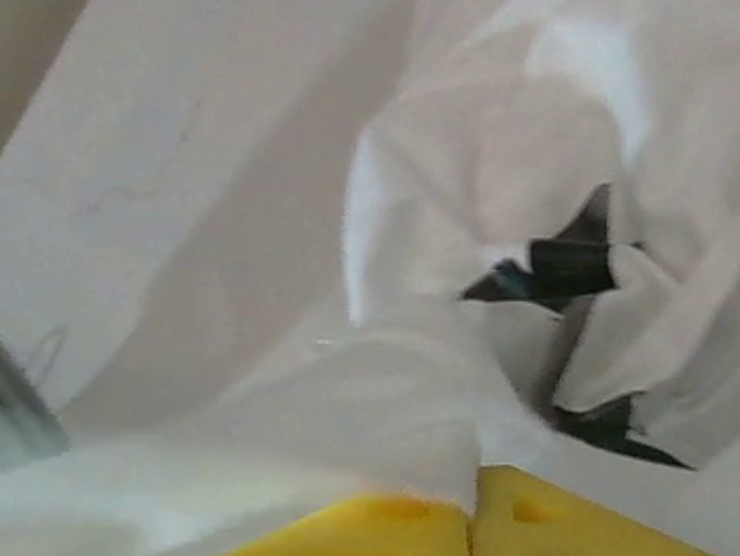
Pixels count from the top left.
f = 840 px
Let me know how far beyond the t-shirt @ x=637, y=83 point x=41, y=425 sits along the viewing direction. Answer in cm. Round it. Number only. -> 25
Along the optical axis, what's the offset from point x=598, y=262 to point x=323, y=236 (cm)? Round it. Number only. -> 15
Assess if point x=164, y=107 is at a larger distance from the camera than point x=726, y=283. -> yes
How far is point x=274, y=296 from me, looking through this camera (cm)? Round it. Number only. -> 47
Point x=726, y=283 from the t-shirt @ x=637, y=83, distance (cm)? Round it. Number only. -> 9
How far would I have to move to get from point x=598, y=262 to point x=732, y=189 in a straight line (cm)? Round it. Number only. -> 6
